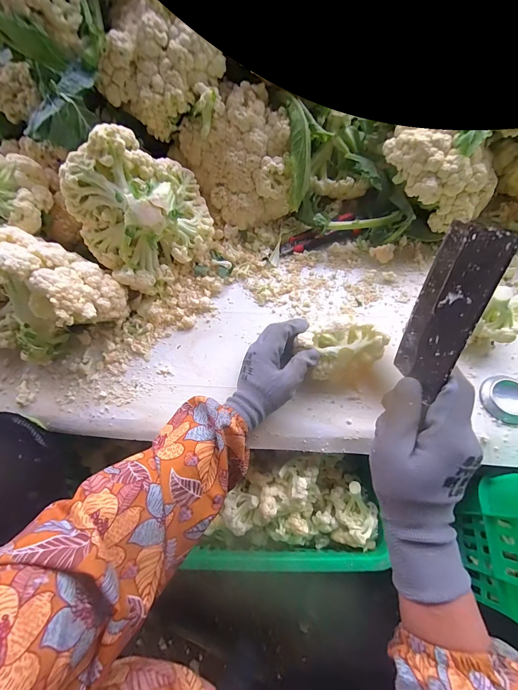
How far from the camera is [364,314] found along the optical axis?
48.7cm

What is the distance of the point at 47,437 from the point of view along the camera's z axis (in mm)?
445

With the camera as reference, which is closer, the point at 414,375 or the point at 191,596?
the point at 414,375

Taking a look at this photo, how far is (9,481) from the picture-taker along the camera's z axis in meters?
0.37

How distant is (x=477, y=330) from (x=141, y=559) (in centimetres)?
47.9

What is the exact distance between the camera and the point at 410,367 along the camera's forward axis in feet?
0.89

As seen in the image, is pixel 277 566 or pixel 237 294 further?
pixel 237 294

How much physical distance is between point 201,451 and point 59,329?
0.32 meters

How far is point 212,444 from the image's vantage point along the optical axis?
347 mm

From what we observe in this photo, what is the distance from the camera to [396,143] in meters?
0.45

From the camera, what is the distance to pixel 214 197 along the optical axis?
523mm

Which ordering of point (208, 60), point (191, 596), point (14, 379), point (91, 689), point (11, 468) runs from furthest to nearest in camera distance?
point (191, 596) → point (14, 379) → point (208, 60) → point (11, 468) → point (91, 689)

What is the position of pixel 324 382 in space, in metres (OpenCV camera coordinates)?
(0.092, 0.053, 0.441)

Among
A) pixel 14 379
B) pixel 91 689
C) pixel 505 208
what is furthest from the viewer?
pixel 505 208

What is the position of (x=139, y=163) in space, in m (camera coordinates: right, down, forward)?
(-0.169, -0.257, 0.440)

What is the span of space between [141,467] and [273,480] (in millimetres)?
215

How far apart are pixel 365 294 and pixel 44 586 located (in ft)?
1.62

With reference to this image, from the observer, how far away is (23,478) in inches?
14.98

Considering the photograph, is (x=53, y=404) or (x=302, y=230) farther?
(x=302, y=230)

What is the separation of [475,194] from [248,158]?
349 millimetres

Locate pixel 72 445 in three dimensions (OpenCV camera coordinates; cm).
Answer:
(-30.6, 16.6, 51.1)

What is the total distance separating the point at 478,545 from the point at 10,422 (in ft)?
2.09

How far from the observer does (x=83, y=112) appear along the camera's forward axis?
0.43 meters
